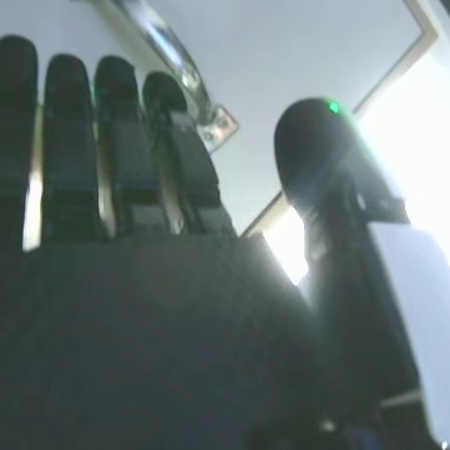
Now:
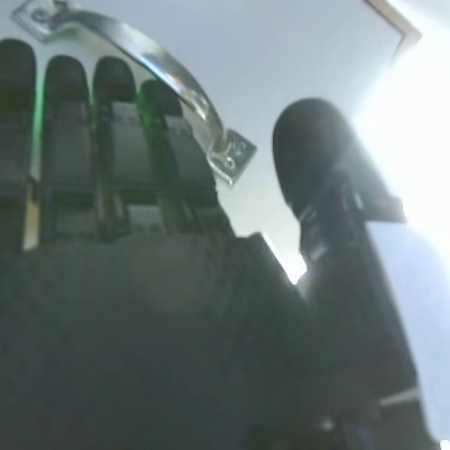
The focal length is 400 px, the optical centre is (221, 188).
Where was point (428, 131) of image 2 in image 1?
[401, 141]
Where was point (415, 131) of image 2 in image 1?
[390, 139]
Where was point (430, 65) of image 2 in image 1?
[413, 81]
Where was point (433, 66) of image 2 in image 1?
[415, 82]
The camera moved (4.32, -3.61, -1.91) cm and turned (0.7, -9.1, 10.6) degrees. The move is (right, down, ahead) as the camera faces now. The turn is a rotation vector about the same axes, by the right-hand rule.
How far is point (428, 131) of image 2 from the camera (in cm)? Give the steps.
Same point in image 1: (401, 141)
Lens distortion: small
With the camera's turn undone = (401, 141) rotated by (-0.7, 9.1, -10.6) degrees = (470, 101)
Parallax in x = 470 - 428 = 42 px
Pixels from centre = 470 - 221 = 249 px
Depth = (focal length * move right - pixels from centre * move ahead) / parallax = (400 * 4.32 - 249 * (-1.91)) / 42 = (1728 - (-475.59)) / 42 = 2203.59 / 42 = 52.5 cm
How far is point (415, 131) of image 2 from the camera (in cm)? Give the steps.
Same point in image 1: (390, 139)
Lens distortion: small
With the camera's turn undone = (390, 139) rotated by (-0.7, 9.1, -10.6) degrees = (457, 101)
Parallax in x = 457 - 415 = 42 px
Pixels from centre = 457 - 221 = 236 px
Depth = (focal length * move right - pixels from centre * move ahead) / parallax = (400 * 4.32 - 236 * (-1.91)) / 42 = (1728 - (-450.76)) / 42 = 2178.76 / 42 = 51.9 cm
